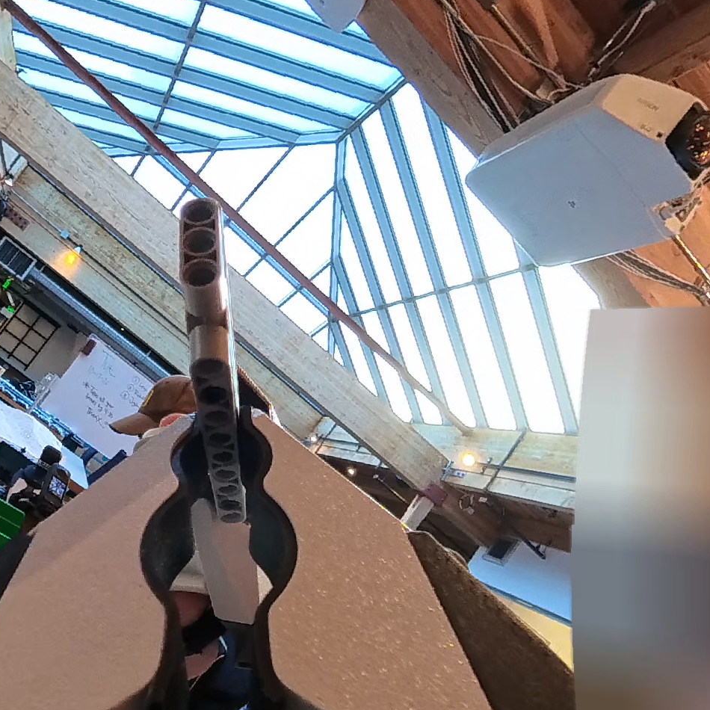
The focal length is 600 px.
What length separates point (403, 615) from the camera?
78mm

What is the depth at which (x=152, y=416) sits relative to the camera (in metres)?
0.60

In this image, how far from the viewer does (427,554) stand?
9.1 centimetres

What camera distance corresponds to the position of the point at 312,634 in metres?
0.07

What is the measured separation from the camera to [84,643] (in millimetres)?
65

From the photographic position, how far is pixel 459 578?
8.7cm

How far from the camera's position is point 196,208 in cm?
12.4

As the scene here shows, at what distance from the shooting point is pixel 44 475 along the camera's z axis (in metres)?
1.37

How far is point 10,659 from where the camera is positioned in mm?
61
